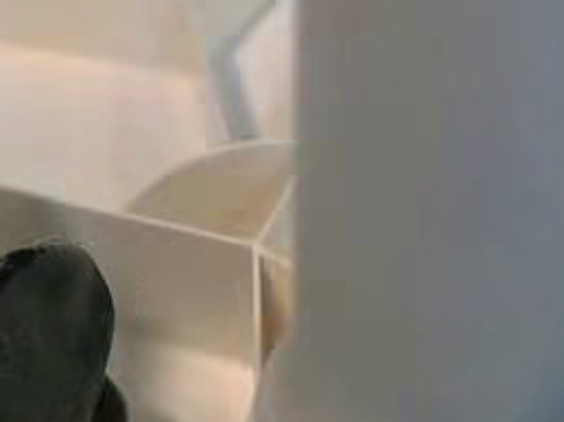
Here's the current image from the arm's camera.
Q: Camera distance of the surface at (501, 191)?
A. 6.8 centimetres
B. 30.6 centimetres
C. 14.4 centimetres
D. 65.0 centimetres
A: A
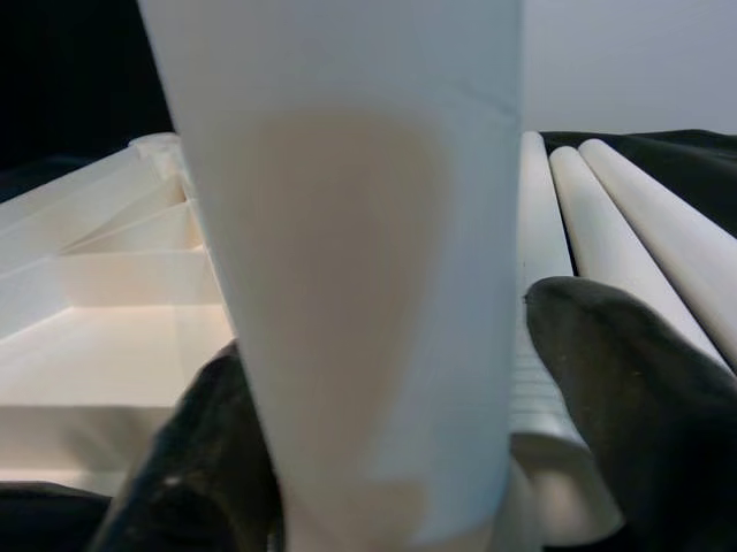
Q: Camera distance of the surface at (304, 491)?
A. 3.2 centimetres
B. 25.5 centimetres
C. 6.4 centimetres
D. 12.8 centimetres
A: C
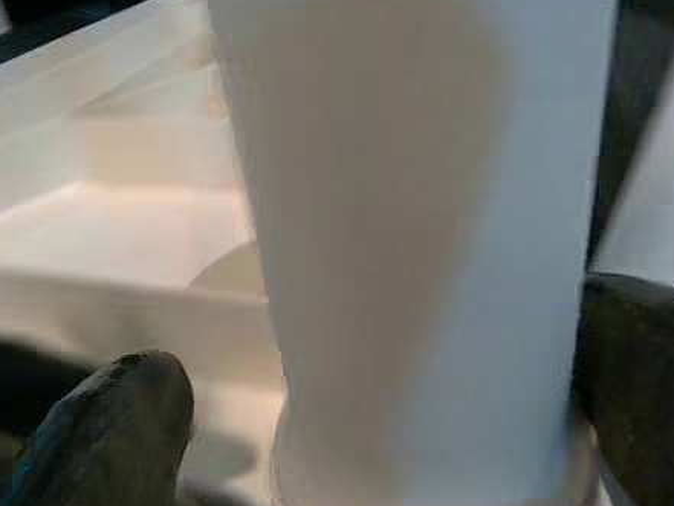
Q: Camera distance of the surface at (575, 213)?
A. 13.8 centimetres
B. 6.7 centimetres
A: B
